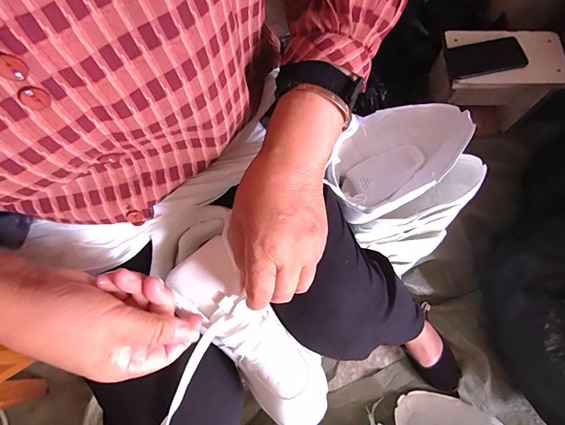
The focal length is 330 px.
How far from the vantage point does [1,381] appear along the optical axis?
24.20 inches

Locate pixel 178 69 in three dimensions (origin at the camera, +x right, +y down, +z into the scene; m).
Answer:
(-0.062, -0.086, 0.208)

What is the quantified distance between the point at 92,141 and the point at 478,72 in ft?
2.508

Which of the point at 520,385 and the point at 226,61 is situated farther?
the point at 520,385

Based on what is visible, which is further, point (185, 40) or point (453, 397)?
point (453, 397)

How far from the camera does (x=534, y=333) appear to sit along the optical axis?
23.43 inches

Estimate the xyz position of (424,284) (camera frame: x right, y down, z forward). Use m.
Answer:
(0.313, 0.158, 0.704)

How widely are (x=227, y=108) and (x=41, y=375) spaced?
0.812 metres

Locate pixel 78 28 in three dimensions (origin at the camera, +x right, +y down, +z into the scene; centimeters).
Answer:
(-9.9, -9.0, 17.2)

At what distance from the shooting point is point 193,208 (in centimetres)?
33.8

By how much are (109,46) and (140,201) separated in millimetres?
139

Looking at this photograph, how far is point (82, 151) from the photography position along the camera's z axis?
0.719ft

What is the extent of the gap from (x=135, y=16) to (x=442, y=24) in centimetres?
79.0

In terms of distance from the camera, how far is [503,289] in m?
0.666

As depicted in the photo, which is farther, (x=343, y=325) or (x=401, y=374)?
(x=401, y=374)

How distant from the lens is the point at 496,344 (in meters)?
0.669

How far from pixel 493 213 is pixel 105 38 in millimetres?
842

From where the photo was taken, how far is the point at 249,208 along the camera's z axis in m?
0.267

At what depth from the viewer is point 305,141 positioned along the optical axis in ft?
0.913

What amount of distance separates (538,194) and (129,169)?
85.3 centimetres

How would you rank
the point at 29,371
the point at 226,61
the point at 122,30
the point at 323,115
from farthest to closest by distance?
the point at 29,371
the point at 323,115
the point at 226,61
the point at 122,30

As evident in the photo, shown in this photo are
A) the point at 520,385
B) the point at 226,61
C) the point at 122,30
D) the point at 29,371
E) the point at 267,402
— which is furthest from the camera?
the point at 29,371

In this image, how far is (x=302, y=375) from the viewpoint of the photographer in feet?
0.994
